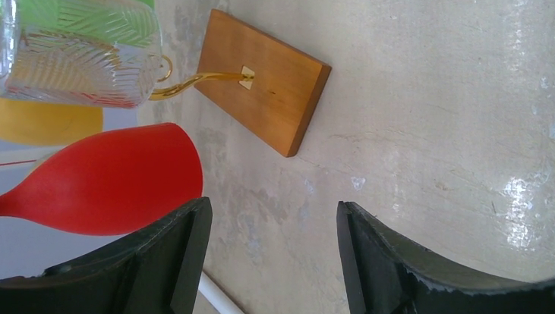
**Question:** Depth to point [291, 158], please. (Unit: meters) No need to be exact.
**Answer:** I'd estimate 0.42 meters.

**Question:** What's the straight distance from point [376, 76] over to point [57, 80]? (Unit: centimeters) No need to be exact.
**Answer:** The distance is about 27 centimeters.

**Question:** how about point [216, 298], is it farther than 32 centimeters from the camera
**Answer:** yes

